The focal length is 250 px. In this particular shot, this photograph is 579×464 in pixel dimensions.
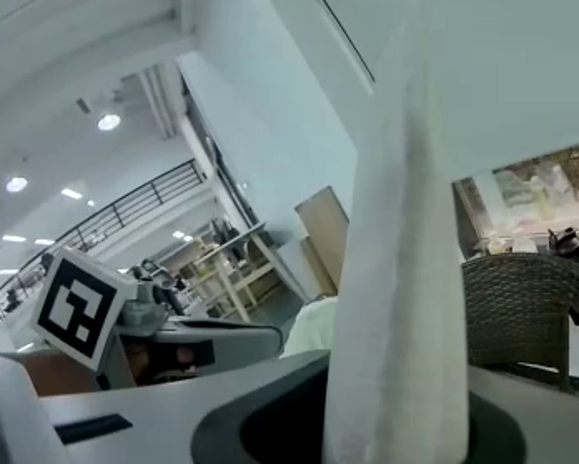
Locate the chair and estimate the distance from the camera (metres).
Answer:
[568, 308], 0.256 metres

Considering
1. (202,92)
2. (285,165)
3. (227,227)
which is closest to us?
(285,165)

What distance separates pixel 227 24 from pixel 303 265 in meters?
1.70

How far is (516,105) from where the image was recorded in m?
0.42

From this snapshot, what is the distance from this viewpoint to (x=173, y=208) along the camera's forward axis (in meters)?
6.35

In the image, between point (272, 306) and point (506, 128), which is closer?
point (506, 128)

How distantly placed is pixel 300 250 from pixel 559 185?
1732mm

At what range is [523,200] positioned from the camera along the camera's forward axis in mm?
805

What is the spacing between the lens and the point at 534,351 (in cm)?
33.1

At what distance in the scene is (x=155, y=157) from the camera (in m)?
6.22

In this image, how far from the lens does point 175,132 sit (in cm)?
633.1

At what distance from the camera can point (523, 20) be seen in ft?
0.98

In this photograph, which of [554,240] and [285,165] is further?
[285,165]

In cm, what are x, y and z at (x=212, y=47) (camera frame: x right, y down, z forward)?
(-62.3, -127.7, 159.8)

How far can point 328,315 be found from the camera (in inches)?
43.14

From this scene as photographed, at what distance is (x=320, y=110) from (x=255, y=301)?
7.909ft

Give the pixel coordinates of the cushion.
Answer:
[400, 291]

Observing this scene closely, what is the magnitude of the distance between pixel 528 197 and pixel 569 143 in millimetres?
599

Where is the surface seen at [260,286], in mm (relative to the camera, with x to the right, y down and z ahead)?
(-342, 623, 2944)
